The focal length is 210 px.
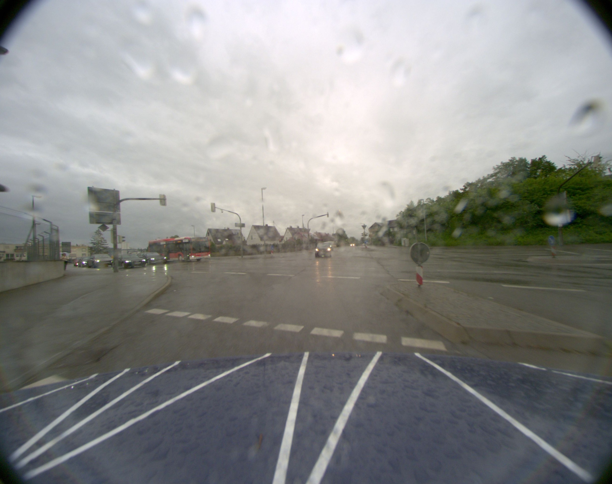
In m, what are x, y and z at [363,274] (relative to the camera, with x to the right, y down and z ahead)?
(2.60, 1.43, 10.04)

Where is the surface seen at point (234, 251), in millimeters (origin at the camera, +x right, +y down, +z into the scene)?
(-15844, 1451, 46836)

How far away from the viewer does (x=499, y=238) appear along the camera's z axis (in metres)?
26.6

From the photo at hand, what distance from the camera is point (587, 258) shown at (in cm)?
1194

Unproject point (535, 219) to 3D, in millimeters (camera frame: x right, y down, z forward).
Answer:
(27776, -3066, 26115)

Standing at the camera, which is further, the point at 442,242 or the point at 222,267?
the point at 442,242

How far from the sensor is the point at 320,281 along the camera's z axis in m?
8.72

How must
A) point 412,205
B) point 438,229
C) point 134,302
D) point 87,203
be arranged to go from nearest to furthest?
1. point 134,302
2. point 87,203
3. point 438,229
4. point 412,205

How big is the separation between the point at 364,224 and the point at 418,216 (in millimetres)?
12844

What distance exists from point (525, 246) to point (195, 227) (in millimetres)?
61566

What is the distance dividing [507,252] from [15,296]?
29.6m

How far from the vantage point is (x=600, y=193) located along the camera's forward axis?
22736mm

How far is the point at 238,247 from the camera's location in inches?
1845

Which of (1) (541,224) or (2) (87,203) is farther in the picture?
(1) (541,224)

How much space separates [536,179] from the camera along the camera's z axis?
2841 cm

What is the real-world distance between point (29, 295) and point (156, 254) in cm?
2164

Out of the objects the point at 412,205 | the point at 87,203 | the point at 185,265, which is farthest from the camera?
the point at 412,205

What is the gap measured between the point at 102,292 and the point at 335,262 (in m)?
13.2

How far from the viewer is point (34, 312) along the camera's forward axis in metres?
5.55

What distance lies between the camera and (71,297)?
7.01 metres

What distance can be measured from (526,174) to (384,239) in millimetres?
31888

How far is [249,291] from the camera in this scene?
763 cm

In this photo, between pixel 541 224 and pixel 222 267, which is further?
pixel 541 224
